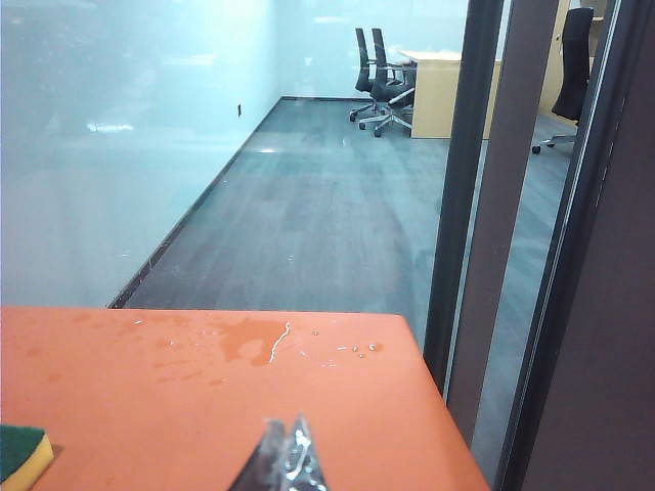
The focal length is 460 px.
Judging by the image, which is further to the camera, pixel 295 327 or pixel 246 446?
pixel 295 327

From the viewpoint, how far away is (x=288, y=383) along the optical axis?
0.409 m

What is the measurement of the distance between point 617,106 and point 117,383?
50.3 centimetres

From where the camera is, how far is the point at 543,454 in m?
0.571

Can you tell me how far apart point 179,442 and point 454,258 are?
1.199 ft

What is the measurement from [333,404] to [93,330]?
262 mm

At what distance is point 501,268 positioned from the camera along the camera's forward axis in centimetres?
44.7

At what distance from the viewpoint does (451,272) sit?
576 mm

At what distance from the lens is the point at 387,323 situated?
0.496m

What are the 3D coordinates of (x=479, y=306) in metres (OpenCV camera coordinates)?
(0.146, 0.062, 0.467)

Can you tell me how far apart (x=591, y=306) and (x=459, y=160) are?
205 mm

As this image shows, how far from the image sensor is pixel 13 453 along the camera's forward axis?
30.5cm

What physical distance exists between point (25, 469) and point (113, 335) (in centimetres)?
17.5

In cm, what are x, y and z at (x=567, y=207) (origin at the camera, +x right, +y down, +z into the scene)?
(23.6, -3.7, 47.1)

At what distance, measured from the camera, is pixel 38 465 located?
316mm

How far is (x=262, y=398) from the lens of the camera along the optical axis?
0.393m

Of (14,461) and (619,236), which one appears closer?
(14,461)

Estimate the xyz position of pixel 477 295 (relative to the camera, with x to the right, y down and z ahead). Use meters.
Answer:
(0.143, 0.051, 0.463)

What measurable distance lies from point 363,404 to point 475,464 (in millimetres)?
95

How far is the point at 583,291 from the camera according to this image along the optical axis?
1.587ft
